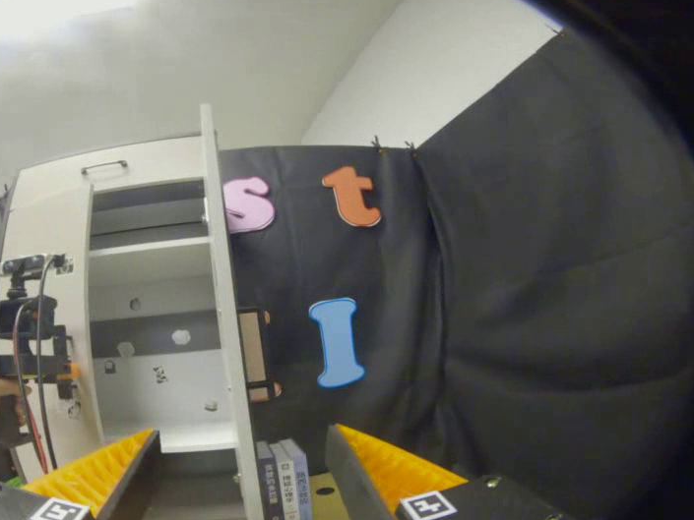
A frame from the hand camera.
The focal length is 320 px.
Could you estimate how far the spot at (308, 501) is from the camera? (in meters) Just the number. 0.539
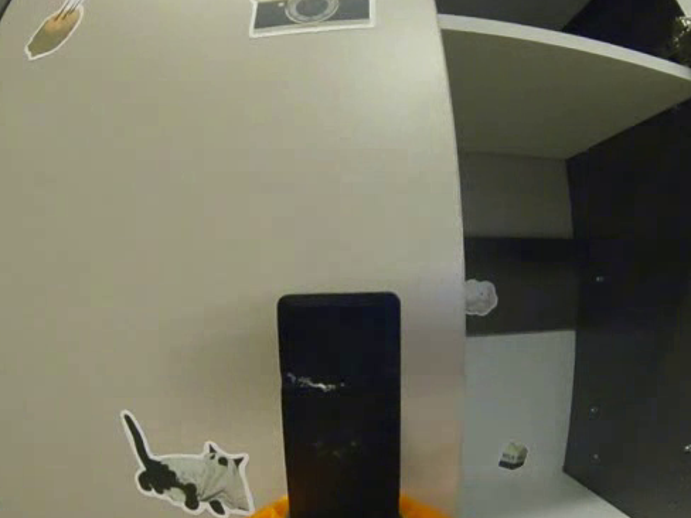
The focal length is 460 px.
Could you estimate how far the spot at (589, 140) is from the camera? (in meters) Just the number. 0.424
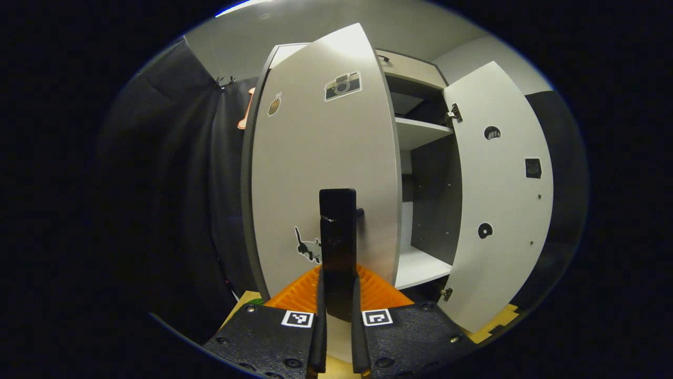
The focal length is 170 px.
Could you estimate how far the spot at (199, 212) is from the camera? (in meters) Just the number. 0.568
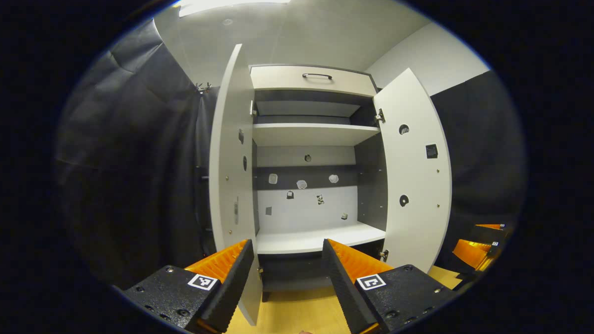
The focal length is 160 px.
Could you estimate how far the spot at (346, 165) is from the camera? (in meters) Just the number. 0.791
